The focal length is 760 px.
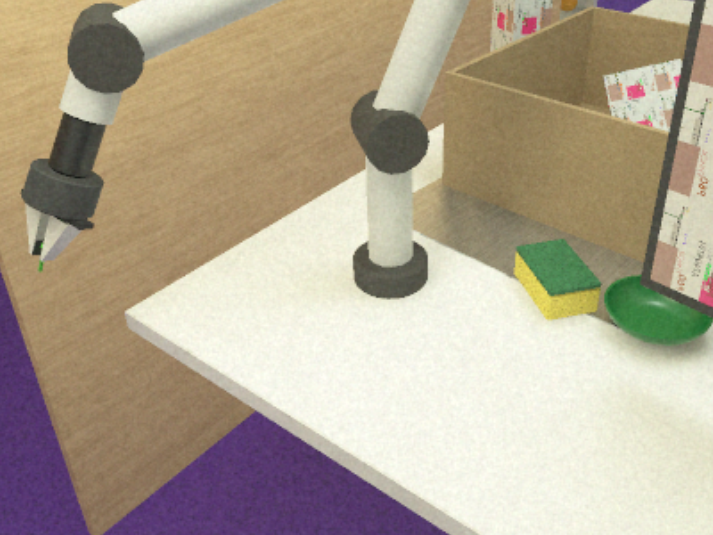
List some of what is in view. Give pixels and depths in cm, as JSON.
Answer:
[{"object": "sponge", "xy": [557, 279], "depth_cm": 82.4}, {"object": "bowl", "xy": [653, 314], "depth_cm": 82.4}]

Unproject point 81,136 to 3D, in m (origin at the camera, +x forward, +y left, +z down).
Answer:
(0.730, 0.265, -0.126)

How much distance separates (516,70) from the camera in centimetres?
110.7

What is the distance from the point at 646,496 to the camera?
0.642 m

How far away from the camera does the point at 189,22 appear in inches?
27.35

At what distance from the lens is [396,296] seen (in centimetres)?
86.9

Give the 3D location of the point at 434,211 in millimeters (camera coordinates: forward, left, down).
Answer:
(1028, -106, -77)

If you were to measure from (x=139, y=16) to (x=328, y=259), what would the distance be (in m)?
0.376

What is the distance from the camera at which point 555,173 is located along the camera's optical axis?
0.943 meters

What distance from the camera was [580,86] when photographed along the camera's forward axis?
4.207 feet

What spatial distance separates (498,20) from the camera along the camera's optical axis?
125.8 cm

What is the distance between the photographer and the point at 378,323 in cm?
84.1
